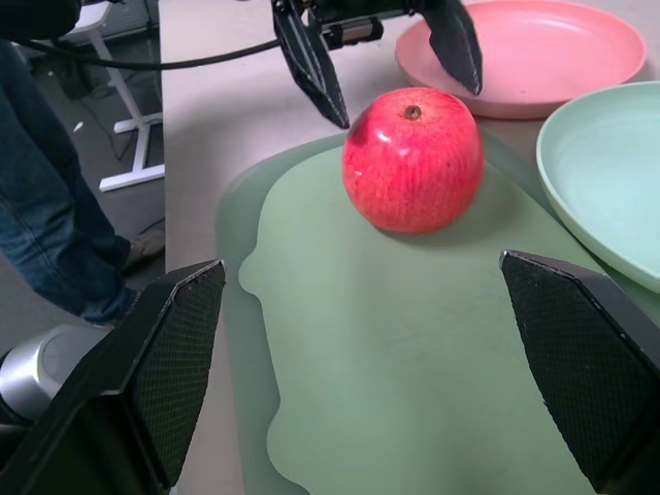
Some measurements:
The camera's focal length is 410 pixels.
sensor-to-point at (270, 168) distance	29.9 centimetres.
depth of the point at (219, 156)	32.4 centimetres.
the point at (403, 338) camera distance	19.7 centimetres.
